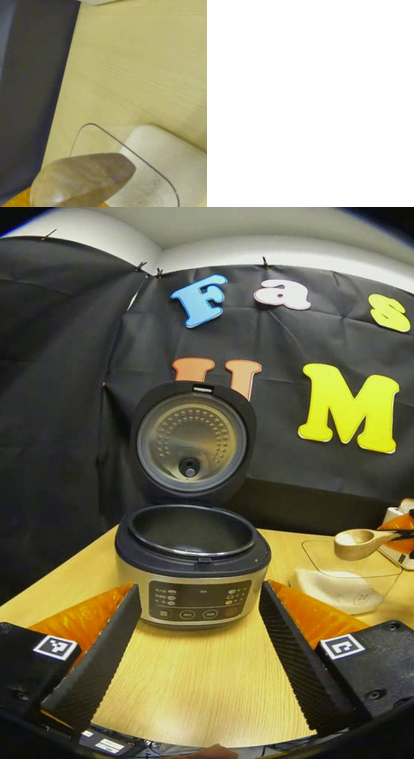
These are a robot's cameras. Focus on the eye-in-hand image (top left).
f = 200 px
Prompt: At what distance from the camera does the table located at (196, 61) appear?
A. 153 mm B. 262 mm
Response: B

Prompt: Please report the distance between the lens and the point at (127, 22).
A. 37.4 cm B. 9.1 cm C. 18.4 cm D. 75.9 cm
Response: A

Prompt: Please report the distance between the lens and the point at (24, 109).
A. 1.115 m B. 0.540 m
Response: B

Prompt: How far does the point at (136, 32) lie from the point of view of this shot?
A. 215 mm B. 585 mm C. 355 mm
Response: C

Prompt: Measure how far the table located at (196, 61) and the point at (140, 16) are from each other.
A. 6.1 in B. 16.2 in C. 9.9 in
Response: A

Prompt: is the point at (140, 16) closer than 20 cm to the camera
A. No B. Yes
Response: A

